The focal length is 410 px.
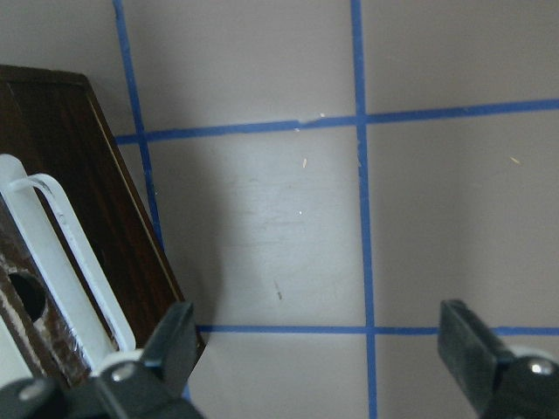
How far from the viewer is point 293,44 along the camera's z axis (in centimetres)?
39.9

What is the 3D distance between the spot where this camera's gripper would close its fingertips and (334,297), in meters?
0.314

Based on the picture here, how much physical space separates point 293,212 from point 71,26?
0.998ft

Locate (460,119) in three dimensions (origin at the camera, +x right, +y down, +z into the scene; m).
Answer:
(0.169, -0.086, 0.395)

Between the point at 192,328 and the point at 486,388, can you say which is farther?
the point at 192,328

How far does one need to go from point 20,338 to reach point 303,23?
0.352m

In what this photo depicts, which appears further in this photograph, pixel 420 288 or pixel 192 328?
pixel 420 288

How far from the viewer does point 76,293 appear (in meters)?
0.324

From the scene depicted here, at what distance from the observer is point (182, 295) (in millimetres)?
491

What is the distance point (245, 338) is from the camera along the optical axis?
0.495m

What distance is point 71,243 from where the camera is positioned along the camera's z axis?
0.993 feet

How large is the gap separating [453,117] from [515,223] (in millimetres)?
126

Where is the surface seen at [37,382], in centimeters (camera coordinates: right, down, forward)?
(-5.7, 4.0, 9.3)

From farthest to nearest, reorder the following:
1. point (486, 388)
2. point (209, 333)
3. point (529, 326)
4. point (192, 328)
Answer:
point (209, 333)
point (529, 326)
point (192, 328)
point (486, 388)

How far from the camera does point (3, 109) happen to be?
323 millimetres

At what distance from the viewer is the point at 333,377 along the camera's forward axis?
49.3 cm

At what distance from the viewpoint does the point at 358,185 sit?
426 millimetres

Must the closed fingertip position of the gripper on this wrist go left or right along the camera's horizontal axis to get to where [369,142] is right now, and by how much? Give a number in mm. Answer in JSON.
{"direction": "right", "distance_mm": 72}

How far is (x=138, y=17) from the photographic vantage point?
16.27 inches

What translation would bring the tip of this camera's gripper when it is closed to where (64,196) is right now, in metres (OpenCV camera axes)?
(-0.178, -0.047, 0.146)

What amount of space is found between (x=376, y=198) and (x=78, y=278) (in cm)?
28.9

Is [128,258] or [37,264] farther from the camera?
[128,258]

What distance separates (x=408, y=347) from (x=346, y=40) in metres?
0.340

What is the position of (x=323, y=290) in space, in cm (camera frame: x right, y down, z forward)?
(4.2, 9.4, 46.4)

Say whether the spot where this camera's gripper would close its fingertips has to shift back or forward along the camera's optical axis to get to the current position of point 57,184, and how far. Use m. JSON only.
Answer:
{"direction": "forward", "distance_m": 0.145}

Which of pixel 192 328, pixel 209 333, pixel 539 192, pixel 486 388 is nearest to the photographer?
pixel 486 388

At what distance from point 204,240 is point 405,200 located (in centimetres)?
22.6
